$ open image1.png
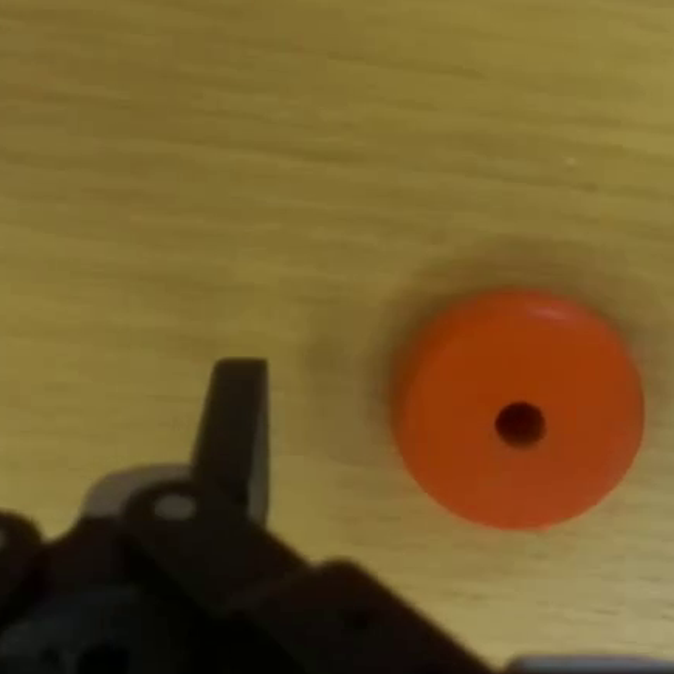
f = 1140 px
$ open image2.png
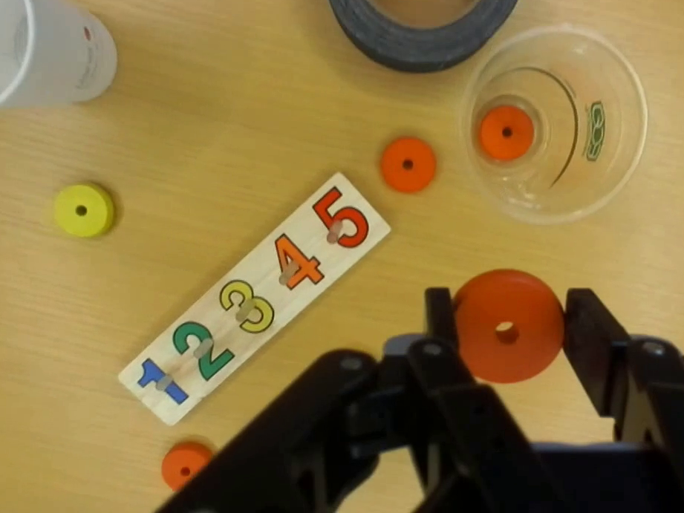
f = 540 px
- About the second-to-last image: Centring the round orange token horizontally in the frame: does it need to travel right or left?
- Left
